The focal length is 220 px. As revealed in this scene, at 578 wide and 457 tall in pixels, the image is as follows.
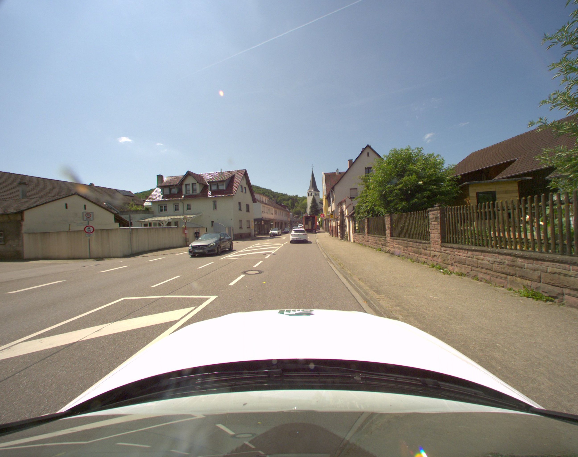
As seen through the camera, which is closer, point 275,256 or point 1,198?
point 275,256

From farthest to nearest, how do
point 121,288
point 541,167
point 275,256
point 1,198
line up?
1. point 1,198
2. point 275,256
3. point 121,288
4. point 541,167

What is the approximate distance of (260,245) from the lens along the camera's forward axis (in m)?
19.0

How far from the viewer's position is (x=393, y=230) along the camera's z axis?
10016 mm

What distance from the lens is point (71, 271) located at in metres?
10.1

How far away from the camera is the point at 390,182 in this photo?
10.6 meters

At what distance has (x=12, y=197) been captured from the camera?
955 inches

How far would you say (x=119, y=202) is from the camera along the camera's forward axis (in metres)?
35.6

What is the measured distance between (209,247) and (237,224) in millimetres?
21447

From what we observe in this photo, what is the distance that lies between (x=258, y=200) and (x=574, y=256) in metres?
46.1

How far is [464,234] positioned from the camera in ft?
18.5

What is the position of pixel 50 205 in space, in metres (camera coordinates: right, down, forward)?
(-20.76, -1.81, 18.55)

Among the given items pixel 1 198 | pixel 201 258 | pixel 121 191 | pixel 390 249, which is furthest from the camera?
pixel 121 191

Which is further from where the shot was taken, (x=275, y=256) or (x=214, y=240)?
(x=214, y=240)

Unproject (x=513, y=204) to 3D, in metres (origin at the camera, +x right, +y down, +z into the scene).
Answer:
(4.36, -0.44, 4.27)

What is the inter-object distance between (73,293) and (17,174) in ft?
128

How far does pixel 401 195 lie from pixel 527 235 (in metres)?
5.67

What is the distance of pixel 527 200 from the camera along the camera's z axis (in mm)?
4008

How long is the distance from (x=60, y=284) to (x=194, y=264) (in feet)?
14.1

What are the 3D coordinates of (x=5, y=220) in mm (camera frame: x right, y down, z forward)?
(-23279, -545, 17498)

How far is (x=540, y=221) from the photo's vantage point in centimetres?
381

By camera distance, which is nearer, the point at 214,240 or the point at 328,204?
the point at 214,240

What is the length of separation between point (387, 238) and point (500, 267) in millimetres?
5933
